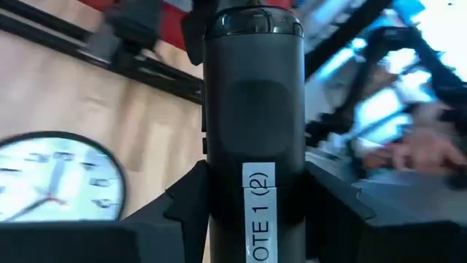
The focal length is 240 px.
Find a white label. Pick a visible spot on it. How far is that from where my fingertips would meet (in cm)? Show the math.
Where the fingertips would meet: pixel (257, 175), depth ≈ 11.0 cm
White label: pixel (260, 219), depth ≈ 8.5 cm
Forward = object depth − fingertip depth = 8.5 − 11.0 = -2.5 cm
Right of the fingertips ≈ -0.1 cm
Down from the fingertips ≈ 1.2 cm
Distance = √(forward² + right² + down²) = √((-2.5)² + (-0.1)² + 1.2²) = 2.8 cm
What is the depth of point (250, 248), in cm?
8.6
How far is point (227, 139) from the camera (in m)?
0.087
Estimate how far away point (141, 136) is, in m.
0.501
